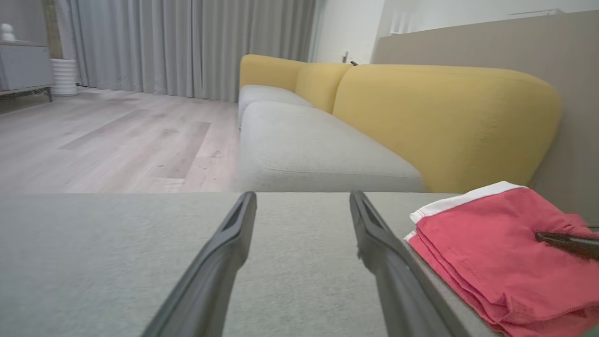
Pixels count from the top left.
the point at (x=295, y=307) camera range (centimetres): 19.6
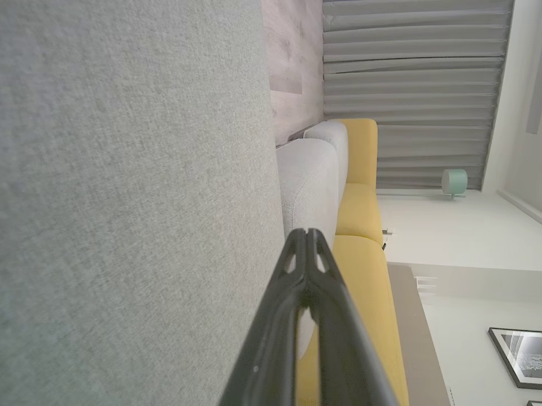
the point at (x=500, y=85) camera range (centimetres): 281.5
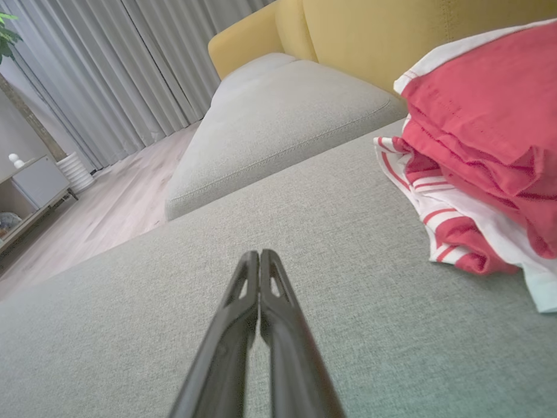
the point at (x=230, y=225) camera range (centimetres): 32.1
